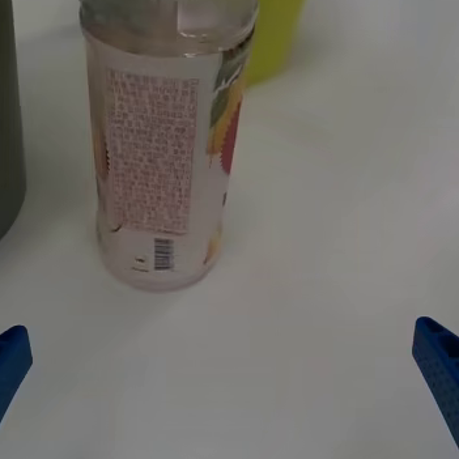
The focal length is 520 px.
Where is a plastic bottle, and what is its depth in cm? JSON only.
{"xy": [168, 54], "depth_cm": 17.7}
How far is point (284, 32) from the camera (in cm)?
39.3
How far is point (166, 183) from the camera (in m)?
0.222
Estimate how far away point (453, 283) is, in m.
0.296
